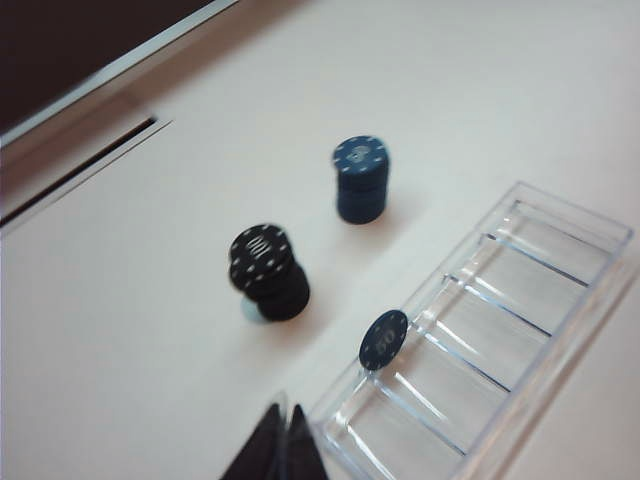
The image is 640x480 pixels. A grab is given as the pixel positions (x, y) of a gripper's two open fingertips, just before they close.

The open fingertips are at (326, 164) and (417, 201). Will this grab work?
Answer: Yes

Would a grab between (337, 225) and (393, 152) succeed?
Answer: Yes

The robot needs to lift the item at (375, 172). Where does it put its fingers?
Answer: [[323, 195], [407, 177]]

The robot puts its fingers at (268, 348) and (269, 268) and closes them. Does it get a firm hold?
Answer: No

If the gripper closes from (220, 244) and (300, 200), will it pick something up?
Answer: No

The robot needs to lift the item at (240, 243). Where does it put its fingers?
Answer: [[225, 305], [315, 255]]

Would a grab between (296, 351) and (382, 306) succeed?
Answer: No

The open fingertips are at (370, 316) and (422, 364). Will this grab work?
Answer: Yes

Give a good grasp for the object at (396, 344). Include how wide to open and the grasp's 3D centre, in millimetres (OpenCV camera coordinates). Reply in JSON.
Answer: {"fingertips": [[369, 315], [405, 387]], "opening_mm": 50, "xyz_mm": [34, 64, 268]}

